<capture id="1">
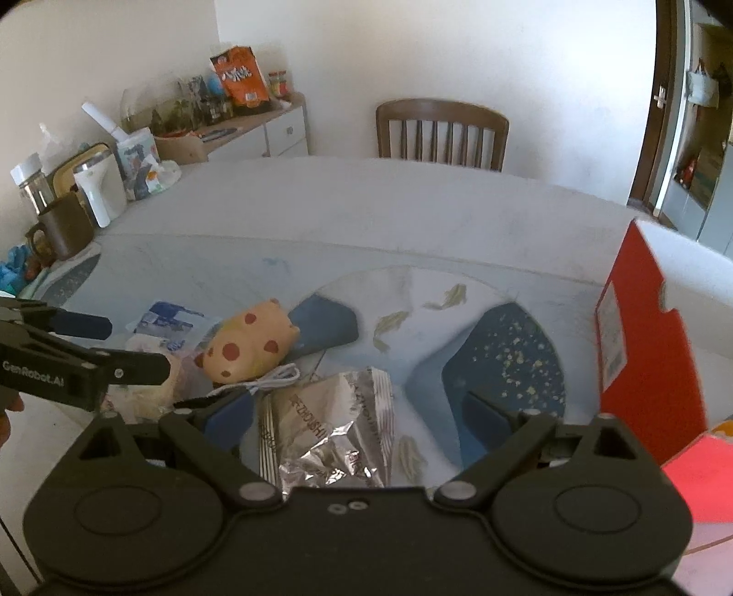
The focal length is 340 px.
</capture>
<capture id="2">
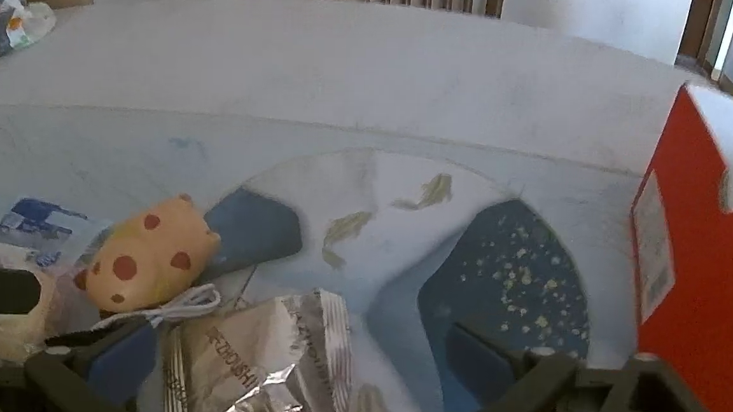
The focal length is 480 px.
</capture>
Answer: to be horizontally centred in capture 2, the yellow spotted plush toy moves right.
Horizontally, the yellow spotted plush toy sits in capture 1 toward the left.
